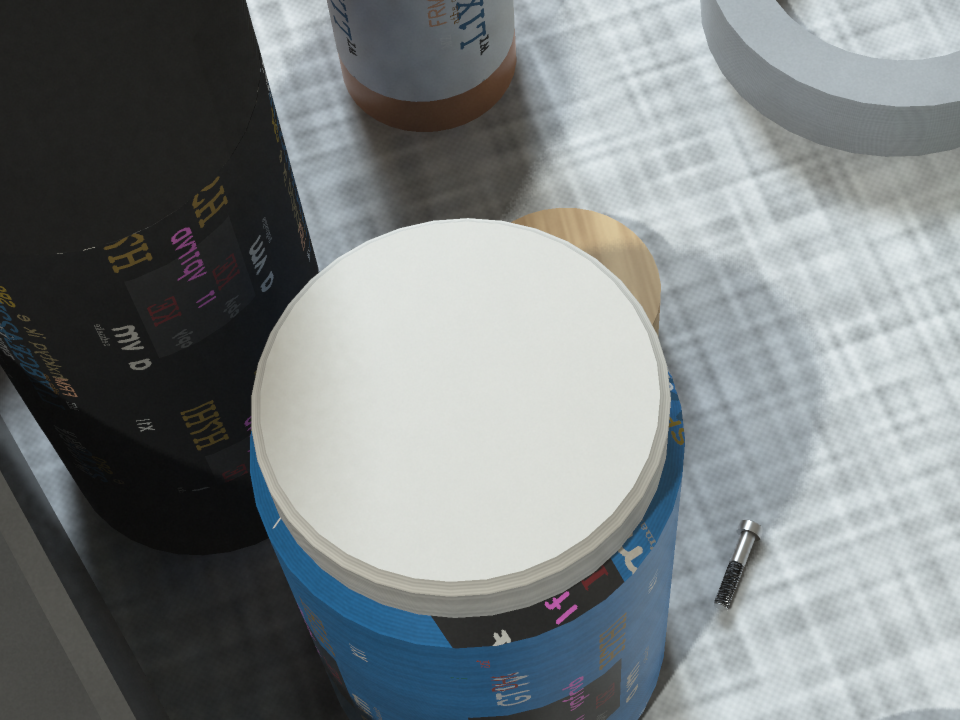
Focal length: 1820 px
Out of the bolt @ <737, 562> and the jar @ <472, 476>, which one is the farther away?
The bolt is deeper.
Out of the surface at <217, 479> and the surface at <520, 233>, which one is the farther away?
The surface at <217, 479> is deeper.
Out of the surface at <341, 618> and the surface at <6, 594>, which one is the farther away?
The surface at <6, 594> is deeper.
Out of the surface at <44, 278> and the surface at <367, 9>, which one is the farther away?
The surface at <367, 9> is deeper.
Estimate the distance between the camera and the surface at <280, 186>. Roughly is fine.
Its depth is about 15 inches.
